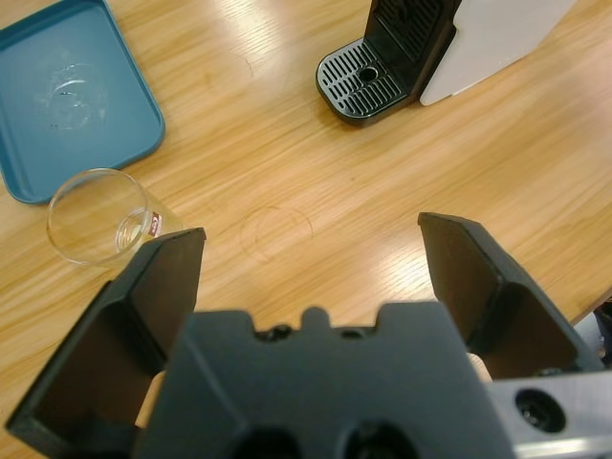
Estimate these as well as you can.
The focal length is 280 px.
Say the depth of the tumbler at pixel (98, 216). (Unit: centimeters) about 29.0 centimeters
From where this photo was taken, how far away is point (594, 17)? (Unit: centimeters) about 36.6 centimeters
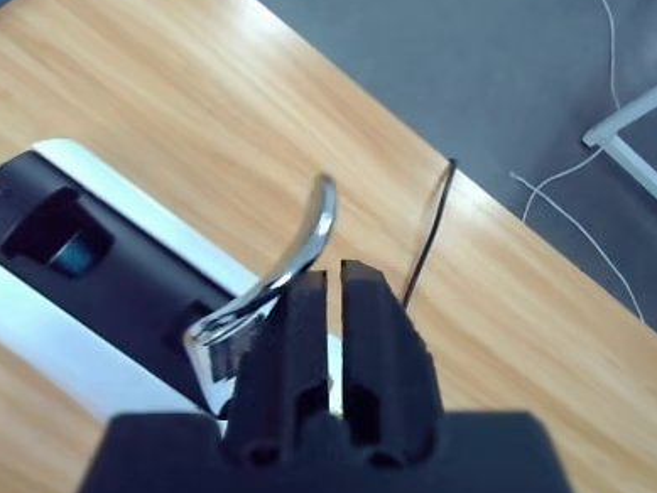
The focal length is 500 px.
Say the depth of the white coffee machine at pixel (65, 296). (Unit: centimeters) about 21.4 centimeters
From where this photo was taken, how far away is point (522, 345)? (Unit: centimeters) about 52.9 centimeters
